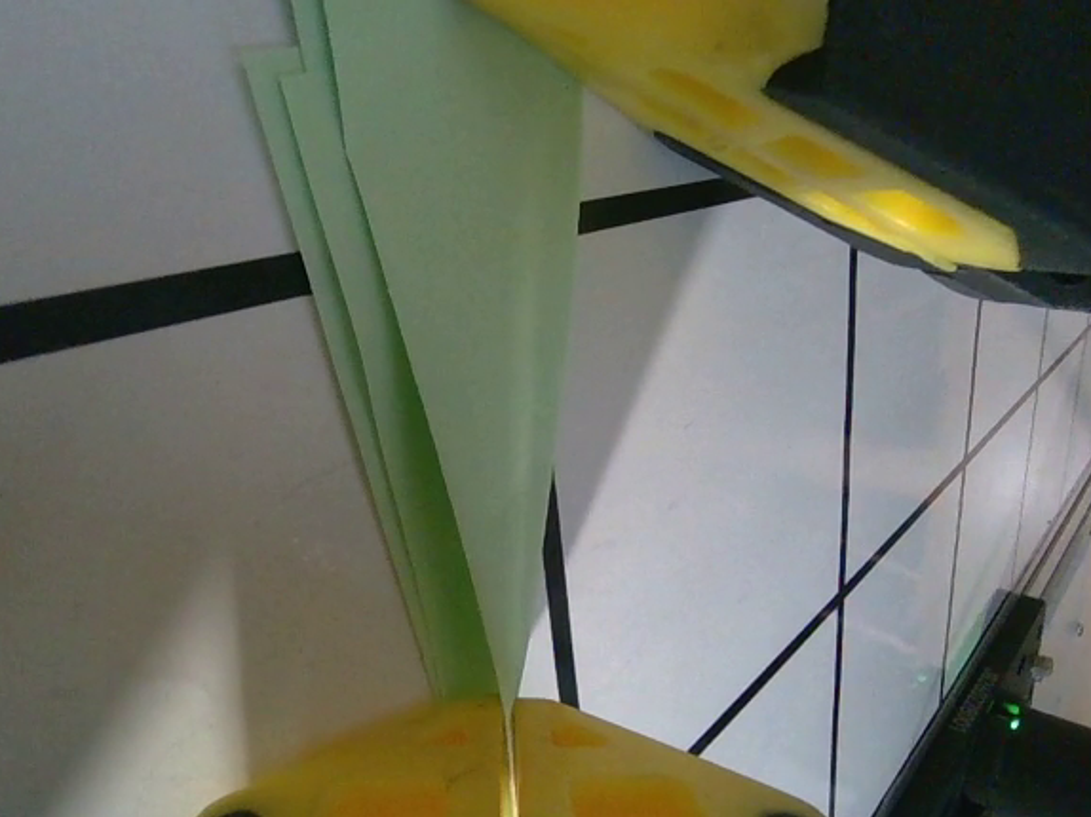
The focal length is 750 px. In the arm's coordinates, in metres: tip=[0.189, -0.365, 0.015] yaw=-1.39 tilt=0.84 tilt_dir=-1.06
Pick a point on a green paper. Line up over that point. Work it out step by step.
Green paper: at (459, 114)
Where the gripper would land: (475, 716)
Gap right in the image ≈ -0.003 m
Gap up in the image ≈ 0.072 m
Image right, in the arm's axes = (cos(yaw), sin(yaw)) = (cos(-1.39), sin(-1.39)) = (0.180, -0.984)
Image up, in the arm's axes = (-sin(yaw), cos(yaw)) = (0.984, 0.180)
Move = gap right * image right + gap up * image up = -0.003 * (0.180, -0.984) + 0.072 * (0.984, 0.180) = (0.070, 0.016) m
New position = tip + move = (0.189, -0.365) + (0.070, 0.016) = (0.259, -0.349) m
Distance to move = sqrt(0.070^2 + 0.016^2) = 0.072 m
Lined up before the move (within 0.02 m)? 0.072 >= 0.02, so no
